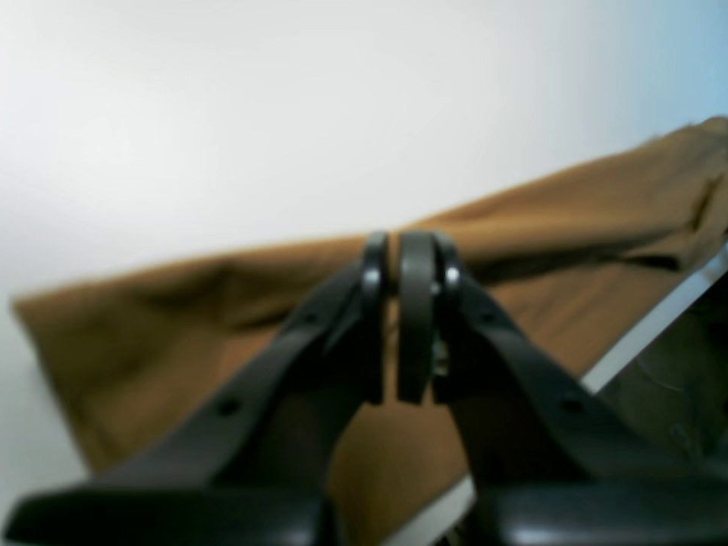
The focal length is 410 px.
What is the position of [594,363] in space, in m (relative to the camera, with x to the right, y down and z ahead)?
(0.173, 0.068, 0.293)

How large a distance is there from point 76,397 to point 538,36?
40.4 cm

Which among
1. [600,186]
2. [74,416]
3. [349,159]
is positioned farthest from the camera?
[600,186]

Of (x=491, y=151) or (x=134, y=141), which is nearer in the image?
(x=134, y=141)

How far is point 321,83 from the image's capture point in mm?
242

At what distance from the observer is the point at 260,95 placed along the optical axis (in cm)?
22.5

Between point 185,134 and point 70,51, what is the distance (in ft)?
0.179

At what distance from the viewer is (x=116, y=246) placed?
0.183 meters

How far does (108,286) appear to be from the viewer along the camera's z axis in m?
0.169

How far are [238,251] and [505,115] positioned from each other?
0.739ft

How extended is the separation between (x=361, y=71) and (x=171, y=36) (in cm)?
10.2

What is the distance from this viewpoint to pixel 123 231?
18.5 centimetres

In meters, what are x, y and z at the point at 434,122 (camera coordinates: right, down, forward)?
(0.048, -0.101, 0.272)

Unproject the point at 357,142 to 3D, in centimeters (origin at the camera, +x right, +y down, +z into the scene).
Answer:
(-0.3, -7.7, 24.4)

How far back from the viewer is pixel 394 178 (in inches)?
9.83

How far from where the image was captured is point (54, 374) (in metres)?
0.162

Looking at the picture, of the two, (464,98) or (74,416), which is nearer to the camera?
(74,416)

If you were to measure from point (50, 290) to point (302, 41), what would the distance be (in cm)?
17.9

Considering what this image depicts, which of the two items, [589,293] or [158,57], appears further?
[589,293]

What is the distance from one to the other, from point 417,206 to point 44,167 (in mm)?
178

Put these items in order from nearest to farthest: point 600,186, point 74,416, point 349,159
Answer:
point 74,416 → point 349,159 → point 600,186

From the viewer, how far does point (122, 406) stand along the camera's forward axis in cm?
17.0

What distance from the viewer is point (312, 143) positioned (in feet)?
0.761
